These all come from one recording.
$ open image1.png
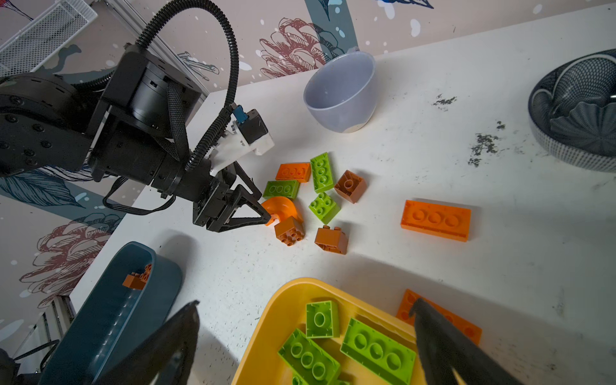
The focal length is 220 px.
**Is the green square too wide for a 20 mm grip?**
Yes.

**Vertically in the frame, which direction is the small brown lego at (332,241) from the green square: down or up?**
up

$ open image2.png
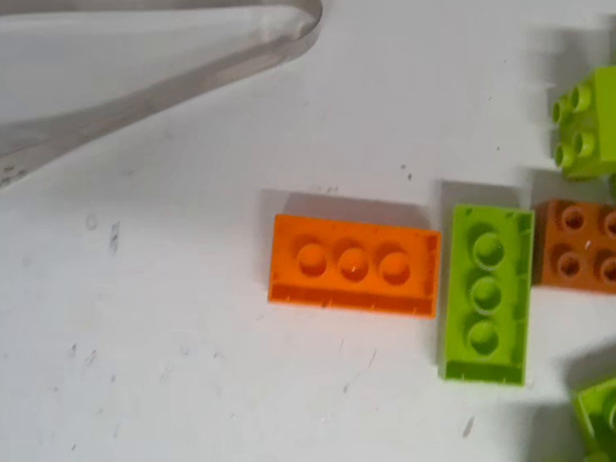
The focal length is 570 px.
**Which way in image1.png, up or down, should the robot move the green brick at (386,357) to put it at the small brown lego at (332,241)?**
up

